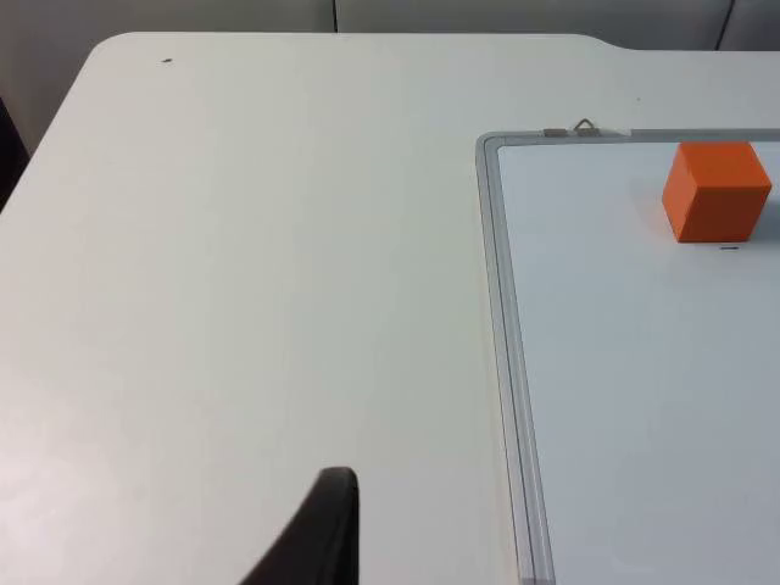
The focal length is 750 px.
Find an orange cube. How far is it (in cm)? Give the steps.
Pixel: (716, 191)
Edge pixels: (717, 141), (717, 243)
Apparent size = 243 − 141 = 102 px
Physical size ≈ 7.0 cm
Depth = focal length × physical size / apparent size = 750 × 7.0 / 102 = 51.5 cm
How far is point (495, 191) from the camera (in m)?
0.579
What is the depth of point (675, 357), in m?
0.467
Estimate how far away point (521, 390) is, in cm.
45.5
